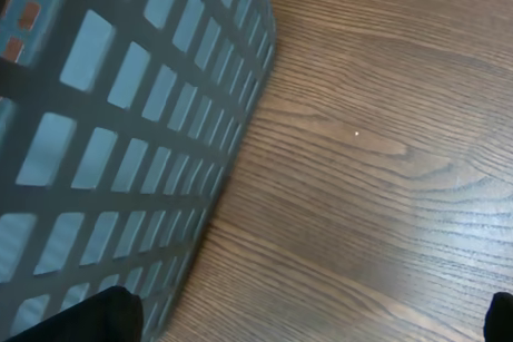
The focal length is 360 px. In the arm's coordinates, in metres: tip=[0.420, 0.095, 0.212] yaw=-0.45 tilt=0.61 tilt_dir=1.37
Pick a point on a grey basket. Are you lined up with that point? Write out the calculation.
Grey basket: pixel (99, 128)
Where the gripper would land if lowered straight down: (350, 254)
Gap right in the picture ≈ -0.089 m
Gap up in the picture ≈ 0.060 m
Picture right, in the arm's axes = (cos(yaw), sin(yaw)) = (cos(-0.45), sin(-0.45)) = (0.900, -0.435)
Picture up, in the arm's axes = (-sin(yaw), cos(yaw)) = (0.435, 0.900)
Move = gap right × picture right + gap up × picture up = -0.089 × (0.900, -0.435) + 0.060 × (0.435, 0.900) = (-0.054, 0.093) m
Goal = tip + move = (0.420, 0.095) + (-0.054, 0.093) = (0.366, 0.188) m
Distance to move = √((-0.054)² + 0.093²) = 0.108 m
Lined up (within 0.02 m)? 0.108 ≥ 0.02, so no
